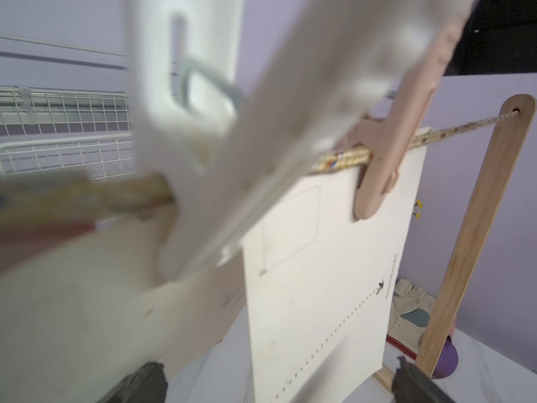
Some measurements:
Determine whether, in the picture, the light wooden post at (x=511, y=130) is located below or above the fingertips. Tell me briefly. The light wooden post at (x=511, y=130) appears above the fingertips in the picture.
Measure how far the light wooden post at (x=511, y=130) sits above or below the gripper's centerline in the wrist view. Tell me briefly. Offset is 5.3 cm up.
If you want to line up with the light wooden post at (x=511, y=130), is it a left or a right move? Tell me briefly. Right!
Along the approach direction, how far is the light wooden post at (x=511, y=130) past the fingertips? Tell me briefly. 21.9 cm ahead.
